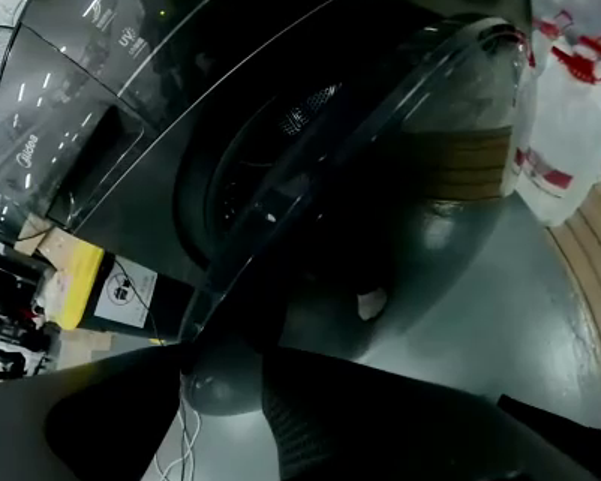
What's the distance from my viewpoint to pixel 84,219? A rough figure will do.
7 inches
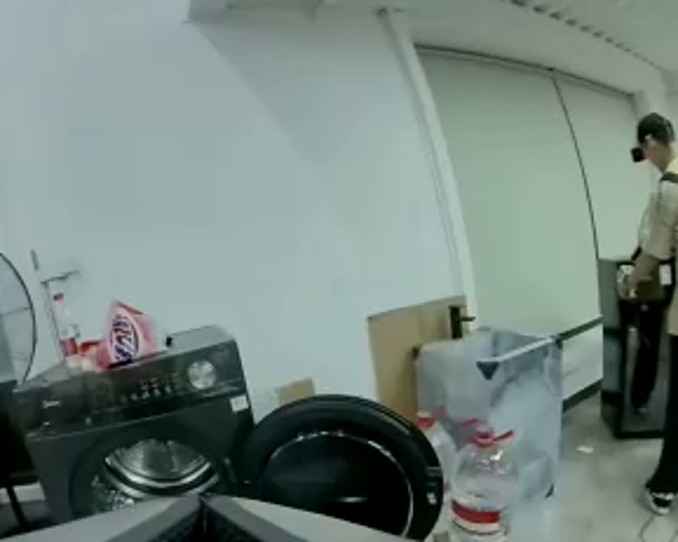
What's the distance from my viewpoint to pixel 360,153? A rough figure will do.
75 inches
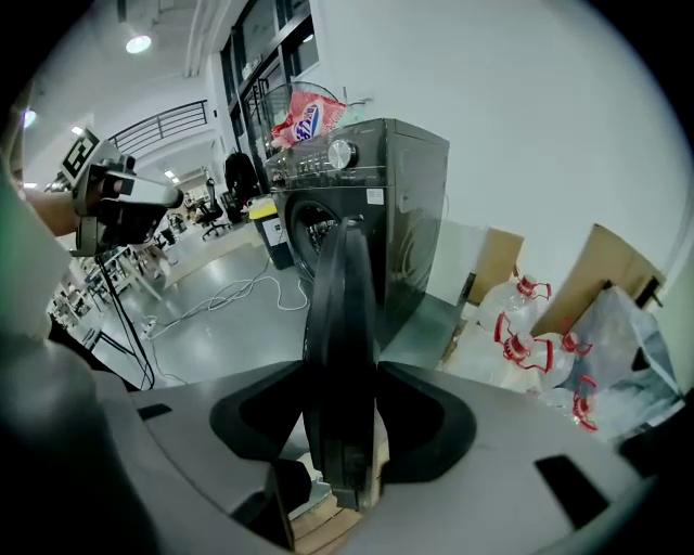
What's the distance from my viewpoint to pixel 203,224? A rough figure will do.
119 inches
